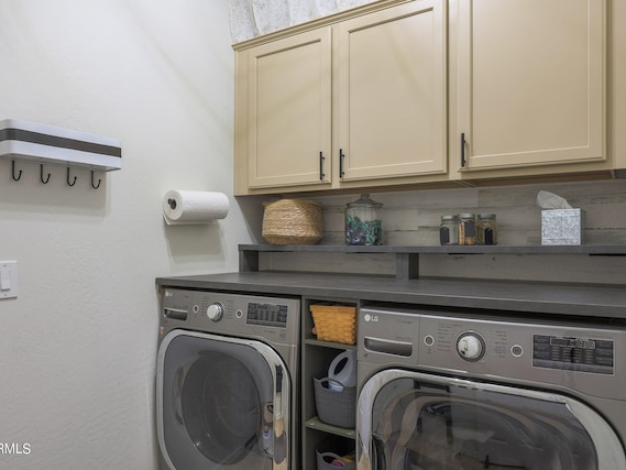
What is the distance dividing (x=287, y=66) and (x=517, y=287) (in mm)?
1469

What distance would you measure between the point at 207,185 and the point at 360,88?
0.88 m

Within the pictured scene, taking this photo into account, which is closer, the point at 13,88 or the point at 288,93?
the point at 13,88

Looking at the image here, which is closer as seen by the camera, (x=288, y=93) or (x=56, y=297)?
(x=56, y=297)

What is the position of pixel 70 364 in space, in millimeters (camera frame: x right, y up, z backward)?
(-902, -484, -1636)

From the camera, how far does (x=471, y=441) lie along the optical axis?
4.24 ft

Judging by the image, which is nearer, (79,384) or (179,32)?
(79,384)

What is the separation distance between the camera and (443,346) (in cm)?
130

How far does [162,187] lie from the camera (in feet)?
6.59

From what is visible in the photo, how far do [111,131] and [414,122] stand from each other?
1.25 metres

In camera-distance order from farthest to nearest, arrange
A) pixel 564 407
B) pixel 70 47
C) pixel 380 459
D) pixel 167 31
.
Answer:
pixel 167 31 > pixel 70 47 > pixel 380 459 > pixel 564 407

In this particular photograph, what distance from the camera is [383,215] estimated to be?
230 cm

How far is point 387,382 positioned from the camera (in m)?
1.38

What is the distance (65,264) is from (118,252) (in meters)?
0.22

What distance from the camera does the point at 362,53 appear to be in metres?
2.00

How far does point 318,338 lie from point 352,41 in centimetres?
133

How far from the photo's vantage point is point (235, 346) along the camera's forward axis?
67.7 inches

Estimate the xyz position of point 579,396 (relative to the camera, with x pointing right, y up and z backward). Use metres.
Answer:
(0.67, -0.41, -1.13)

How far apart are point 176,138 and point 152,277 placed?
0.66 metres

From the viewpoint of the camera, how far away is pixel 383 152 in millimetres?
1958

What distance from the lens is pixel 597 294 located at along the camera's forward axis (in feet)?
4.60

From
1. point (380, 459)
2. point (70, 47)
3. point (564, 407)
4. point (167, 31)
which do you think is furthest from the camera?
point (167, 31)

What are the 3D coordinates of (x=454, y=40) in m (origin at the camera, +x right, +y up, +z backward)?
(0.57, 0.78, -1.79)
